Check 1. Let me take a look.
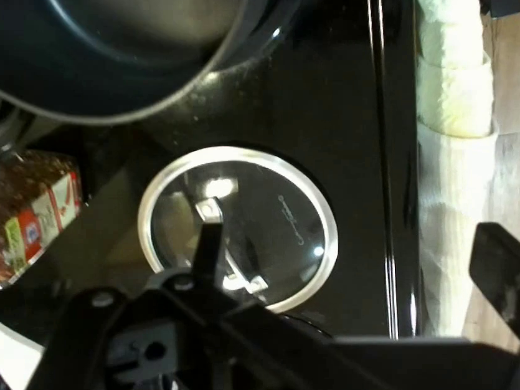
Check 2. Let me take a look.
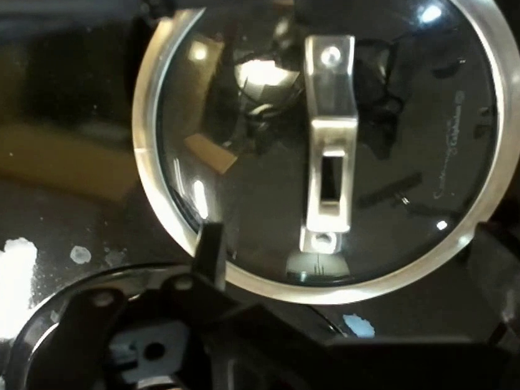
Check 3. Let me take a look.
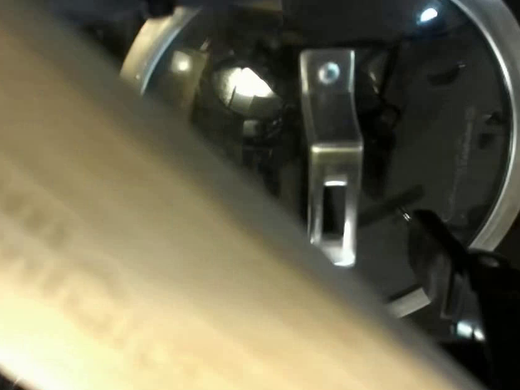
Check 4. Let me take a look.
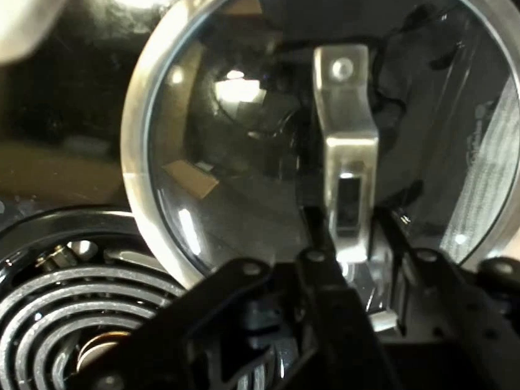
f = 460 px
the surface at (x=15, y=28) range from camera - 0.230 metres.
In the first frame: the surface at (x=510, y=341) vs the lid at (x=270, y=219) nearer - The lid at (x=270, y=219).
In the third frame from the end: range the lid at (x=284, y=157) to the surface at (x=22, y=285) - 0.169 metres.
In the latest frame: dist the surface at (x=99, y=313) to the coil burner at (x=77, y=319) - 0.013 metres.
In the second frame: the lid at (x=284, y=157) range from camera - 0.220 metres.
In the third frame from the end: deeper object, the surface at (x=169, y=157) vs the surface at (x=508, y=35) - The surface at (x=169, y=157).
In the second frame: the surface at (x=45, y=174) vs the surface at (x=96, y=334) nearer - The surface at (x=96, y=334).
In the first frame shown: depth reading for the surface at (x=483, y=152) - 0.405 metres.
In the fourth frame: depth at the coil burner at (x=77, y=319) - 0.288 metres.
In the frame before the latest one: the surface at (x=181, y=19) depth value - 0.169 metres.
